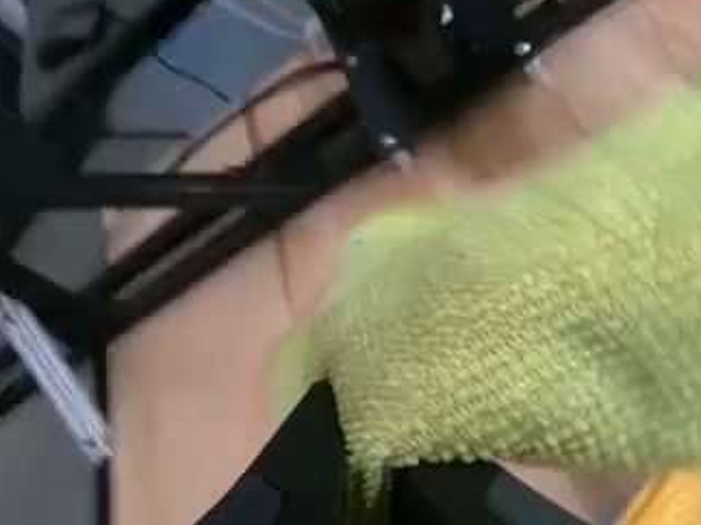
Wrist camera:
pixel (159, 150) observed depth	0.68 m
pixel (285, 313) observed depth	0.50 m
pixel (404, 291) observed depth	0.10 m
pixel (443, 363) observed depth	0.09 m
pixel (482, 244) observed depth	0.10 m
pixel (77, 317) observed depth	0.57 m
